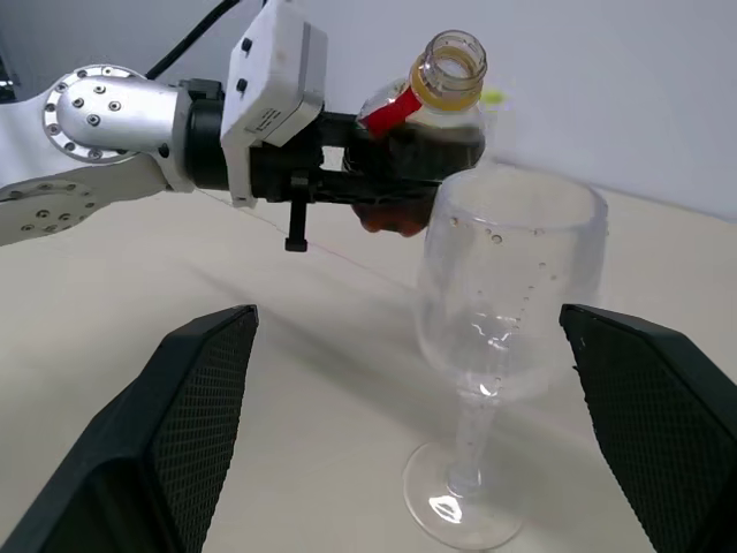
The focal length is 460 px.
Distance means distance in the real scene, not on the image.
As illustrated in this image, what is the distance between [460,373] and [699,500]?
127mm

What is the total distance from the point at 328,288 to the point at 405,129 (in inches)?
8.87

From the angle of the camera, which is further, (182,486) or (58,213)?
(58,213)

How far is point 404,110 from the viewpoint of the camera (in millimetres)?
219

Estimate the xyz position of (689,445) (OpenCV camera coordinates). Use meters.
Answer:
(0.046, 0.024, 0.063)

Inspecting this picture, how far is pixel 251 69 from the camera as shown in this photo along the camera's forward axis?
0.650ft

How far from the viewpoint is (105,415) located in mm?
60

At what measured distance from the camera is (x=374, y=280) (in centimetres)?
44.1

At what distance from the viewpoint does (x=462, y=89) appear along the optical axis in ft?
0.669

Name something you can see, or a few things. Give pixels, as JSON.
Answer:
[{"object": "wine glass", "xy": [507, 311]}]

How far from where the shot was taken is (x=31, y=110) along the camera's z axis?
23.2 centimetres

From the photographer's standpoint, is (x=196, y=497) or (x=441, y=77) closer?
(x=196, y=497)

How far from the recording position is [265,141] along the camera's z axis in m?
0.223

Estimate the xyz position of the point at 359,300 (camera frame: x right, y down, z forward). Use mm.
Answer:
(-2, 22, 411)

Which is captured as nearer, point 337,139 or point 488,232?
point 488,232

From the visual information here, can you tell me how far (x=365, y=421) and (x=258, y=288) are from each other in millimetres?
183

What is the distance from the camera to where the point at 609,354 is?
8.4cm

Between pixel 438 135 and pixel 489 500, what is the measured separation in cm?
20.0
